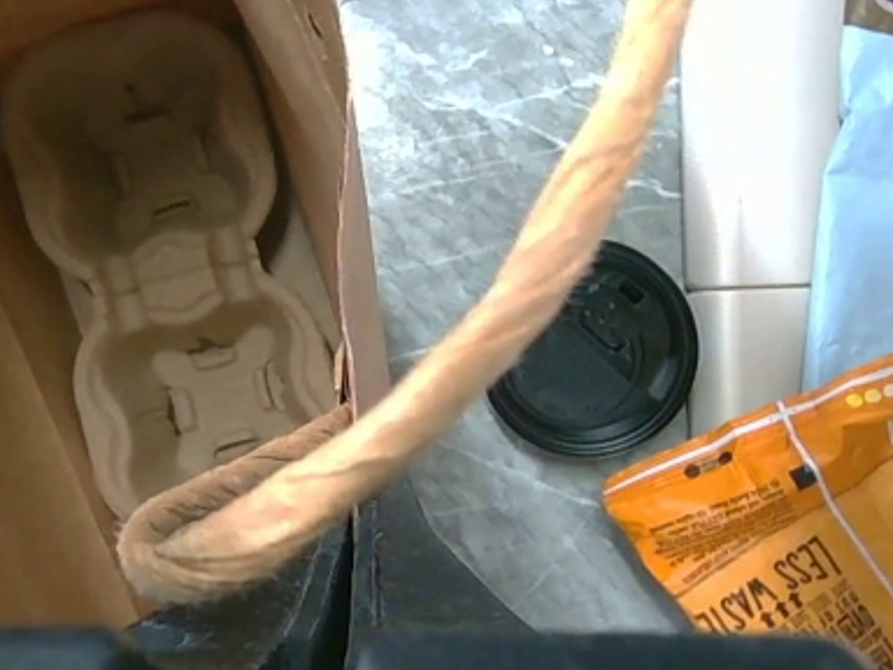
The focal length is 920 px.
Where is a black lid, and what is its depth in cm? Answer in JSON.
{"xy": [605, 375], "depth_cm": 39.9}
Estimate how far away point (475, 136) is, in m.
0.417
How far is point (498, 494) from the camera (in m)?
0.423
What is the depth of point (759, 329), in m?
0.390
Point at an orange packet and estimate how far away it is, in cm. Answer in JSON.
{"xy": [803, 519], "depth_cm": 36.6}
